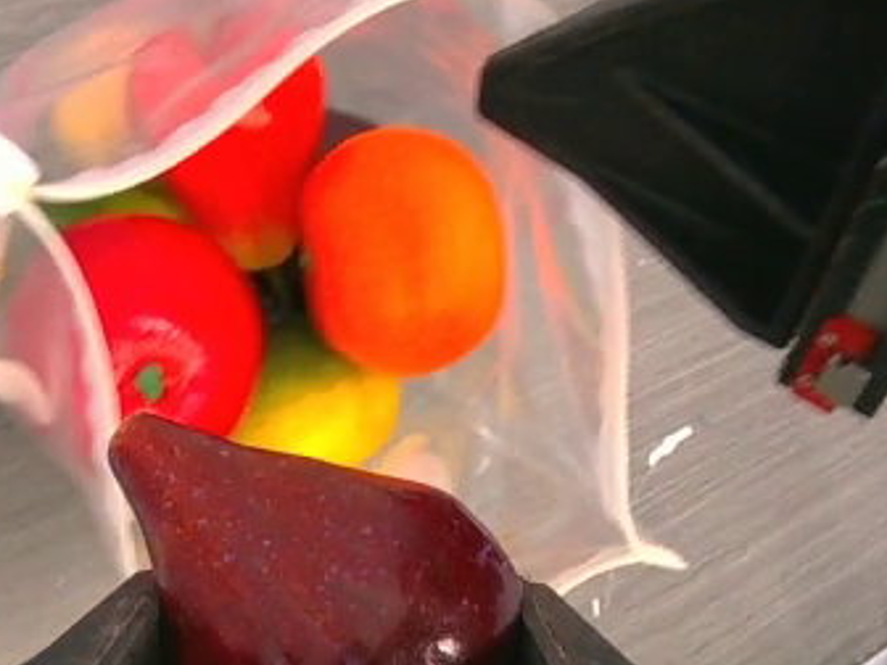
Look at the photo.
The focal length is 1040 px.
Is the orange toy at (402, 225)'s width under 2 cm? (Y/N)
N.
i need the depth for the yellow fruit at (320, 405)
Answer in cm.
Somewhere near 34.8 cm.
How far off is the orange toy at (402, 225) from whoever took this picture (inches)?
About 11.9 in from the camera.
